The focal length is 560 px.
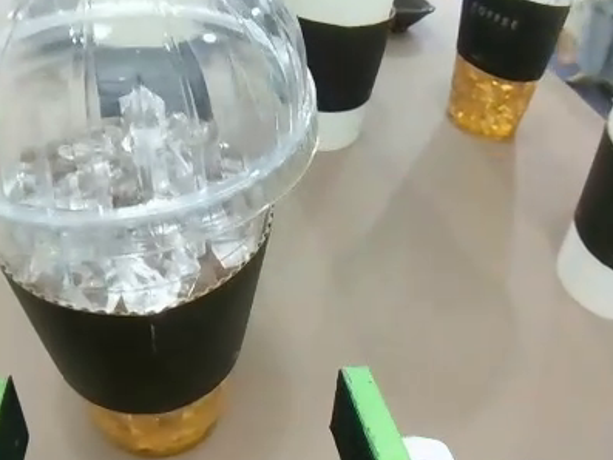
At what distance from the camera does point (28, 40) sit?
0.085 m

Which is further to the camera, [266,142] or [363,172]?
[363,172]

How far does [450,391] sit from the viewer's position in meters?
0.239

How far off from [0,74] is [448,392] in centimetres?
21.7

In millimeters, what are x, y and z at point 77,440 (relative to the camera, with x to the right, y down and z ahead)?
(-89, 85, 199)

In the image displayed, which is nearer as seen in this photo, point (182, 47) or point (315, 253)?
point (182, 47)

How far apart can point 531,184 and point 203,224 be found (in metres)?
0.317

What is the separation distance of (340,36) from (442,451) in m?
0.248

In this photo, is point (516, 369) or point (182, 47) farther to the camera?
point (516, 369)

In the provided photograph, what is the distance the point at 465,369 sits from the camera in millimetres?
248

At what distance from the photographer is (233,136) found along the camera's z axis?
0.319 ft

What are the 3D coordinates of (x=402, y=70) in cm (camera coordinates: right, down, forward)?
(8.4, -13.5, 46.1)

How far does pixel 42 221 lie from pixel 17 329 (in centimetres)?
17.8

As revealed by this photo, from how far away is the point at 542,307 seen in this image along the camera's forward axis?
11.02 inches

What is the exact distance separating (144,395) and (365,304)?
14.3 cm

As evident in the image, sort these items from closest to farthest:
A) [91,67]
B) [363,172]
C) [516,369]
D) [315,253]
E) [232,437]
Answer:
[91,67], [232,437], [516,369], [315,253], [363,172]

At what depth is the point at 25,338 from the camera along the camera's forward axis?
230 millimetres

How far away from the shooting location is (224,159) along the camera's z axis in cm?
9.7

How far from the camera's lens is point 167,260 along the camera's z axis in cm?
10.4

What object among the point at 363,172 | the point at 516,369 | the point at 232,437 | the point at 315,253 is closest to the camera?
the point at 232,437

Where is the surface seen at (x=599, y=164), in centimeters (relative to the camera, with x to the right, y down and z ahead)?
(14.8, -3.1, 25.3)

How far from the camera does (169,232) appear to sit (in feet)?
0.316
